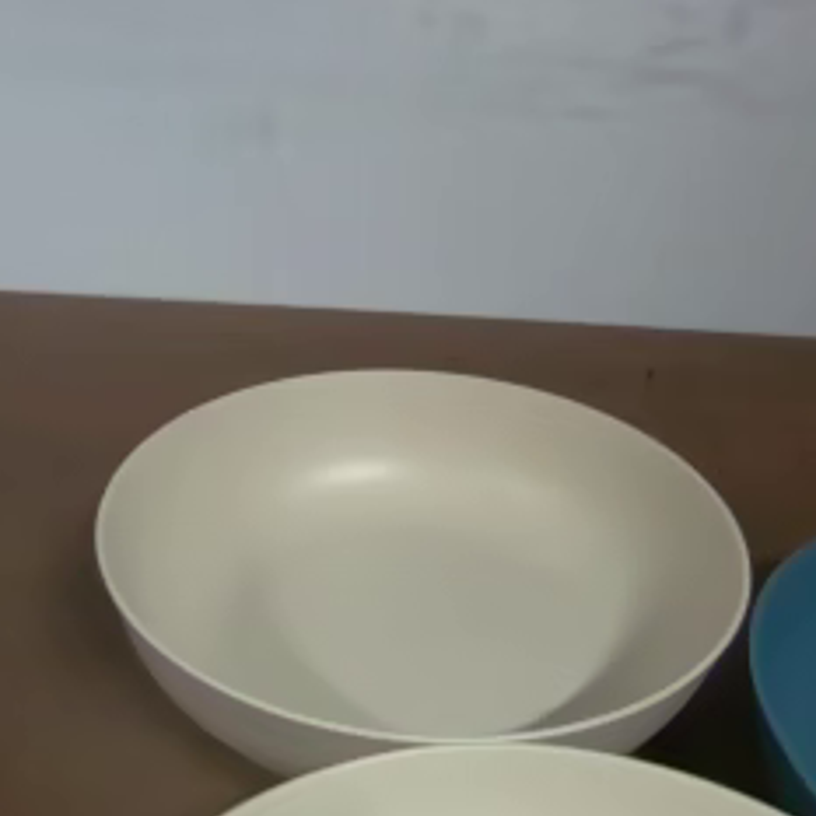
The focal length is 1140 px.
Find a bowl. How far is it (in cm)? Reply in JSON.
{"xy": [418, 558], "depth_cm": 42.0}
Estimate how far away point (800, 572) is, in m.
0.34
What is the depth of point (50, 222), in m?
0.61
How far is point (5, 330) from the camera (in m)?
0.58
